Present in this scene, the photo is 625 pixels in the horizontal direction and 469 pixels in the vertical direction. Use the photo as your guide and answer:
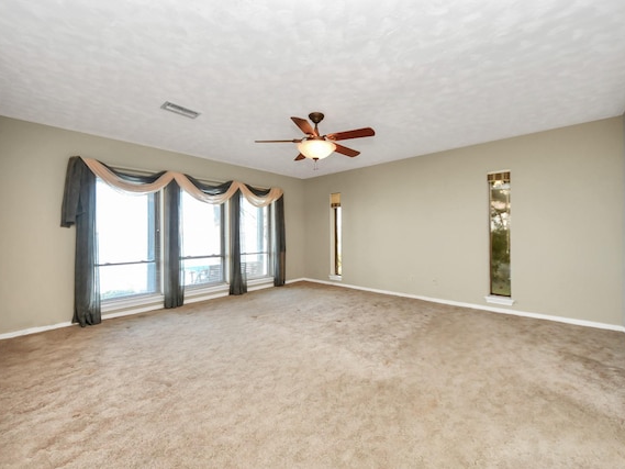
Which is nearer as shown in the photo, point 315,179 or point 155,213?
point 155,213

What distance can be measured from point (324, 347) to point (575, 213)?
147 inches

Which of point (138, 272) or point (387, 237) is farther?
point (387, 237)

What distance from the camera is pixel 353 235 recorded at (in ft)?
20.6

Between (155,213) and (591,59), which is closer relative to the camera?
(591,59)

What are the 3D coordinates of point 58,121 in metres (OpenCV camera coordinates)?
(-3.18, -1.42, 3.63)

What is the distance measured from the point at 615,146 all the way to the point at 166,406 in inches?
217

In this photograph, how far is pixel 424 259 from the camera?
515 cm

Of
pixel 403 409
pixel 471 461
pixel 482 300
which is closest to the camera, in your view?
pixel 471 461

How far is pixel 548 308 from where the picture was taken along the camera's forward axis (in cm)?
392

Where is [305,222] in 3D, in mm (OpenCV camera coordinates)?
(-163, -306, 7255)

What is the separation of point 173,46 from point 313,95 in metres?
1.28

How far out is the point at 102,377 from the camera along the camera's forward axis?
2.53 meters

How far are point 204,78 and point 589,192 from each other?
4.77m

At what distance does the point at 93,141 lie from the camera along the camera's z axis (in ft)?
13.4

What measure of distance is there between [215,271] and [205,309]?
1051mm

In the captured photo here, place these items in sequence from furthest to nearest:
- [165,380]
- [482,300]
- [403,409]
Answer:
[482,300] → [165,380] → [403,409]

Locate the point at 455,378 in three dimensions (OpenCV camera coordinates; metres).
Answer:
(1.22, 1.23, 2.40)

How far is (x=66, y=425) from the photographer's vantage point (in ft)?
6.23

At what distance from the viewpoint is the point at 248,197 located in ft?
19.2

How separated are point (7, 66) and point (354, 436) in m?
3.97

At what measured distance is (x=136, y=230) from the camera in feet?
15.1

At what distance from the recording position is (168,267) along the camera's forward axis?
15.6ft
